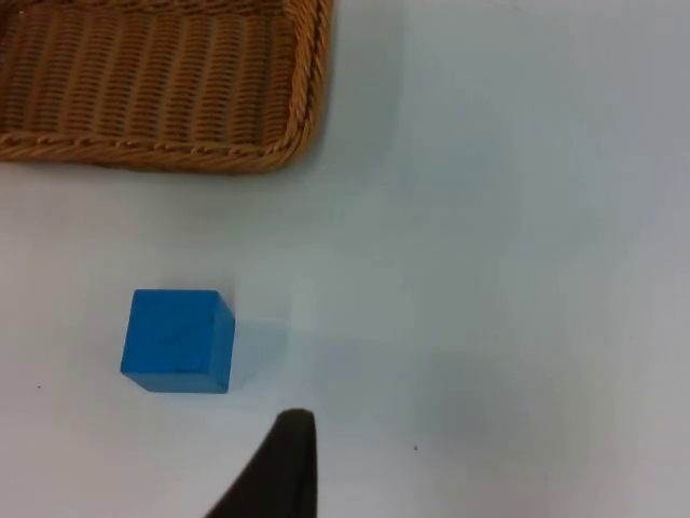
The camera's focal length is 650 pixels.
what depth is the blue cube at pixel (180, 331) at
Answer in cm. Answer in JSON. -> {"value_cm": 37}
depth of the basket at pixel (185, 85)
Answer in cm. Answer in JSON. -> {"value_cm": 48}
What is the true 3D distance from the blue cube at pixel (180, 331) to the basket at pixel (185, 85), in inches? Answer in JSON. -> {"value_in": 8}
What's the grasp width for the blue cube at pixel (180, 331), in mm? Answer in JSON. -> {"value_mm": 64}
